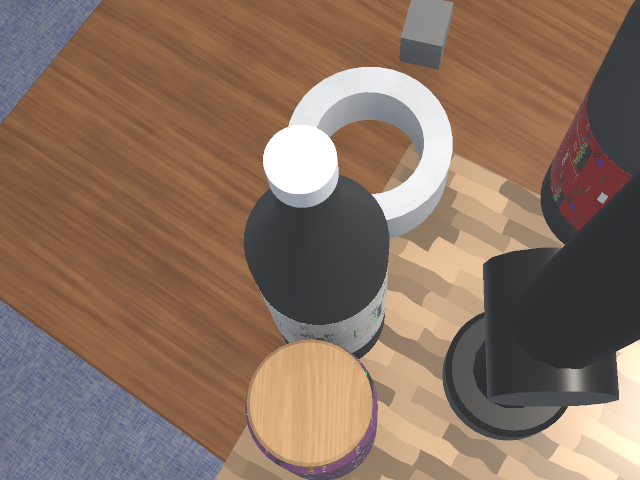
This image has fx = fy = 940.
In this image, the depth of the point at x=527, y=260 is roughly 46.6 cm.
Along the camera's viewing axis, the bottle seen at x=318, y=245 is 43.9 cm out.
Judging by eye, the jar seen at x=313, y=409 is 51.8 cm from the camera.
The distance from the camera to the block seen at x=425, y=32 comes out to 68.7 cm.
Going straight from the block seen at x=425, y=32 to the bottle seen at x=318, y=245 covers 30.1 cm.
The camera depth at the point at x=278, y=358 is 52.7 cm.
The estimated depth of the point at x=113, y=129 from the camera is 71.9 cm.
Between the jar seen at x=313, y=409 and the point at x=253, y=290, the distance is 17.4 cm.
